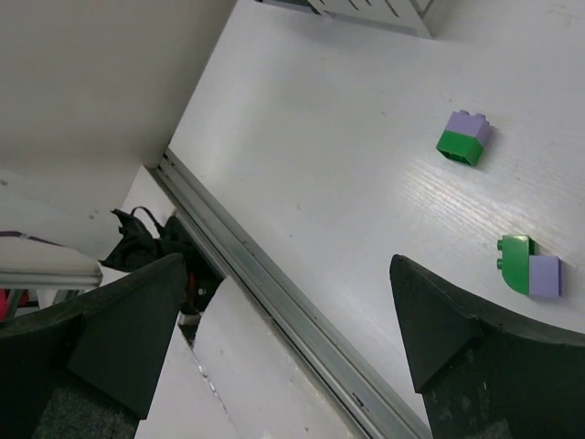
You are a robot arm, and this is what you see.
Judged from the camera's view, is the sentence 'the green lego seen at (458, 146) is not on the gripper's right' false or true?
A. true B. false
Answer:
B
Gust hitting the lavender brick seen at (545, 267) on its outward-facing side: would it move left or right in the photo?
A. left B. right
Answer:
A
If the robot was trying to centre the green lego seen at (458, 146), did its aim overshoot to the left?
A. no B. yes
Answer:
B
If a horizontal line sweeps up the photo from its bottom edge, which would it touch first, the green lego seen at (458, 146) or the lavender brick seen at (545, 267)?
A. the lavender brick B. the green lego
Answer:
A
